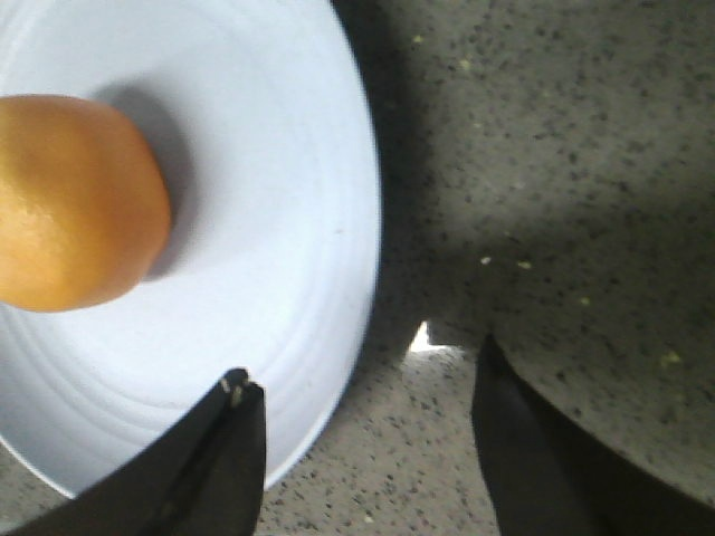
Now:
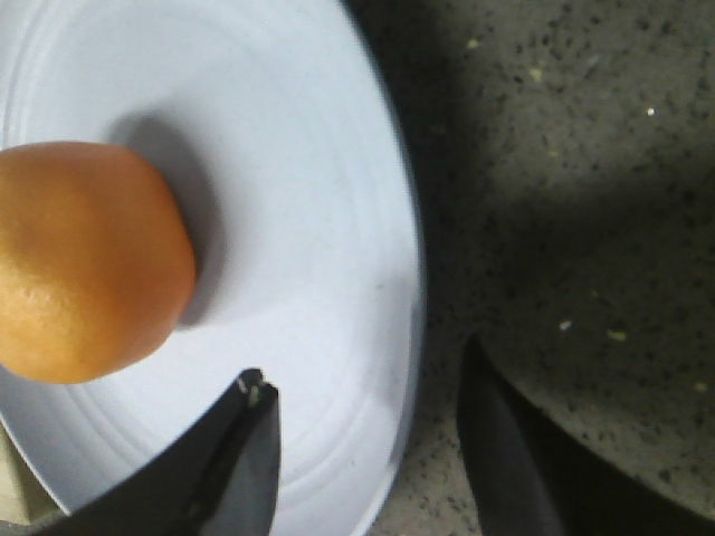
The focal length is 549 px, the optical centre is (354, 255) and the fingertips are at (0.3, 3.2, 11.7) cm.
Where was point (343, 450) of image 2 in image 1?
[300, 376]
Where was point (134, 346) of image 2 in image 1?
[114, 280]
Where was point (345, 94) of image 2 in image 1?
[318, 69]
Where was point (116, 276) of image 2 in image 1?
[110, 206]
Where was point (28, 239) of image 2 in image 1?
[32, 166]
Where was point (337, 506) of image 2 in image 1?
[296, 420]
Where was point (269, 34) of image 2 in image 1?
[251, 20]
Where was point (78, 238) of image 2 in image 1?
[79, 169]
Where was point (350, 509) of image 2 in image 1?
[303, 423]
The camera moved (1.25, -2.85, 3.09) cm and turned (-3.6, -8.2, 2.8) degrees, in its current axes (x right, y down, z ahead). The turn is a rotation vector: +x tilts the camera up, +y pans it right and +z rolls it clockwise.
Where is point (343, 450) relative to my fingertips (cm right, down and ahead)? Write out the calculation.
In image 1: (300, 376)
Lens distortion: small
Corrected for the turn = (300, 376) rotated by (3.6, 8.2, -2.8) degrees = (384, 340)
Disparity in y = 340 - 450 = -110 px
Pixels from centre = 340 - 255 = 85 px
Depth = (focal length * move down - pixels from centre * move ahead) / disparity = (549 * (-2.85) - 85 * 3.09) / (-110) = (-1564.65 - 262.65) / (-110) = -1827.3 / (-110) = 16.6 cm
Right of the camera = (x - centre x) * depth / focal length = (343 - 354) * 16.6 / 549 = -0.3 cm
Down from the camera = (y - centre y) * depth / focal length = (450 - 255) * 16.6 / 549 = 5.9 cm
From the fingertips = (right, down, depth) - fingertips = (-0.3, 5.9, 16.6) - (0.3, 3.2, 11.7) = (-0.6, 2.7, 4.9) cm
Is that point where the fingertips would close? no
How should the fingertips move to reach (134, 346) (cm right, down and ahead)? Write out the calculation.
In image 1: (114, 280)
Lens distortion: small
Corrected for the turn = (114, 280) rotated by (3.6, 8.2, -2.8) degrees = (203, 254)
Disparity in y = 254 - 346 = -92 px
Pixels from centre = 254 - 255 = -1 px
Depth = (focal length * move down - pixels from centre * move ahead) / disparity = (549 * (-2.85) - (-1) * 3.09) / (-92) = (-1564.65 - (-3.09)) / (-92) = -1561.56 / (-92) = 17.0 cm
Right of the camera = (x - centre x) * depth / focal length = (134 - 354) * 17.0 / 549 = -6.8 cm
Down from the camera = (y - centre y) * depth / focal length = (346 - 255) * 17.0 / 549 = 2.8 cm
From the fingertips = (right, down, depth) - fingertips = (-6.8, 2.8, 17.0) - (0.3, 3.2, 11.7) = (-7.1, -0.4, 5.3) cm
Is that point where the fingertips would close? no
